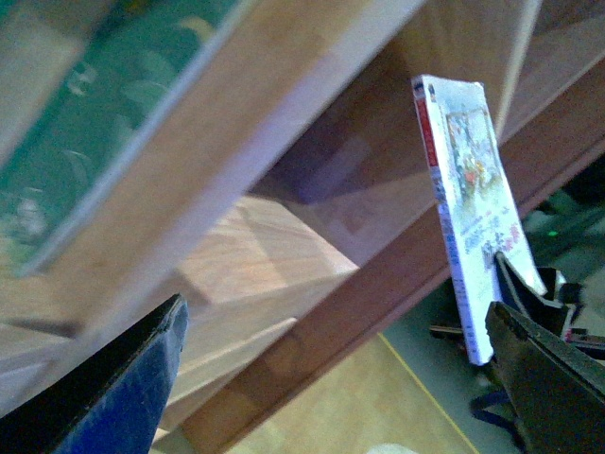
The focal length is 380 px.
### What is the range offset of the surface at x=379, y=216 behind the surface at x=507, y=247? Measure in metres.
0.36

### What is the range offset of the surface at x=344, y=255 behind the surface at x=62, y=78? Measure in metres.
0.50

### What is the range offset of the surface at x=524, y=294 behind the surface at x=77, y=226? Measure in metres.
0.11

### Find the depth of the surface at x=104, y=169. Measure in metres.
0.19

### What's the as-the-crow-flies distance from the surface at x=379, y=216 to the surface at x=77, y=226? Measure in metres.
0.57

